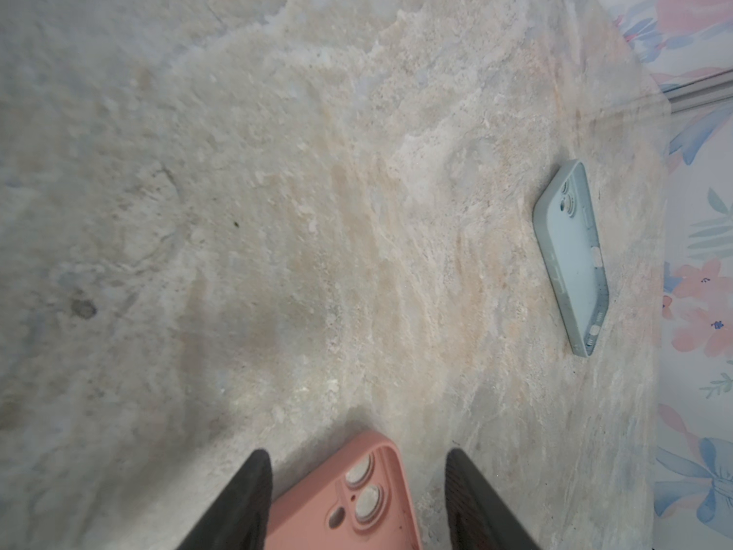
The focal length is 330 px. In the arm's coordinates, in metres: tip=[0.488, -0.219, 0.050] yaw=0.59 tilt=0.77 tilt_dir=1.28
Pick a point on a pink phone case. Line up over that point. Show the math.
Pink phone case: pixel (319, 530)
Spot straight below the gripper: (298, 425)
Offset right in the picture ~ 0.010 m
Offset up in the picture ~ -0.041 m
Picture right, in the arm's axes = (cos(yaw), sin(yaw)) = (cos(0.59), sin(0.59)) = (0.831, 0.556)
Picture up, in the arm's axes = (-sin(yaw), cos(yaw)) = (-0.556, 0.831)
Move = offset right * picture right + offset up * picture up = 0.010 * (0.831, 0.556) + (-0.041) * (-0.556, 0.831) = (0.031, -0.029) m
Target = tip + move = (0.488, -0.219) + (0.031, -0.029) = (0.519, -0.248) m
Distance to move = sqrt(0.031**2 + (-0.029)**2) = 0.042 m
Lined up already (within 0.02 m)? 0.042 >= 0.02, so no
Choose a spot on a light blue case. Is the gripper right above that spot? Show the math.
Light blue case: pixel (565, 221)
Spot straight below the gripper: (298, 425)
Offset right in the picture ~ 0.234 m
Offset up in the picture ~ 0.092 m
Picture right, in the arm's axes = (cos(yaw), sin(yaw)) = (cos(0.59), sin(0.59)) = (0.831, 0.556)
Picture up, in the arm's axes = (-sin(yaw), cos(yaw)) = (-0.556, 0.831)
Move = offset right * picture right + offset up * picture up = 0.234 * (0.831, 0.556) + 0.092 * (-0.556, 0.831) = (0.143, 0.207) m
Target = tip + move = (0.488, -0.219) + (0.143, 0.207) = (0.631, -0.012) m
Distance to move = sqrt(0.143**2 + 0.207**2) = 0.252 m
Lined up (within 0.02 m)? 0.252 >= 0.02, so no
